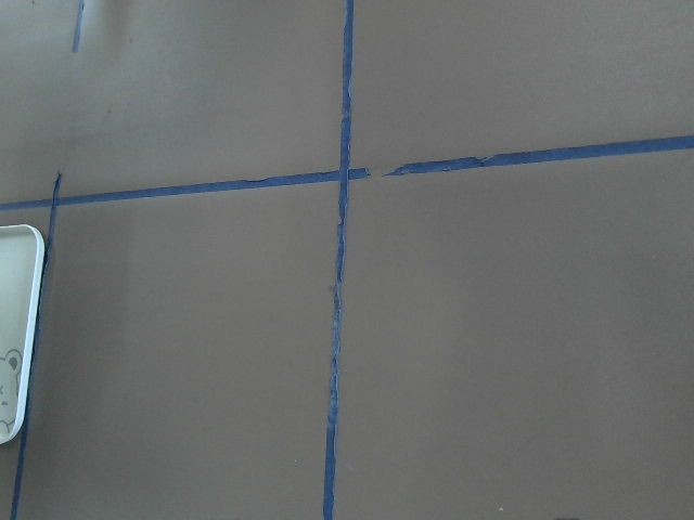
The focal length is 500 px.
Which is the far one, the spot at pixel 606,388 or the spot at pixel 187,31?
the spot at pixel 187,31
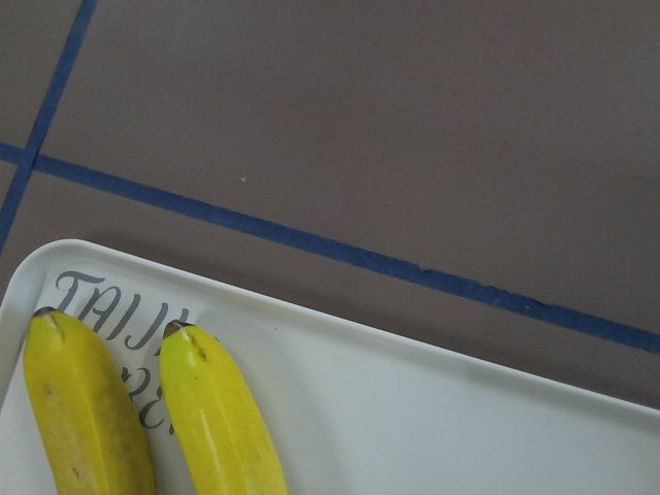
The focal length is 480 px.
Which is the far one, the spot at pixel 183,393 or the spot at pixel 104,74?
the spot at pixel 104,74
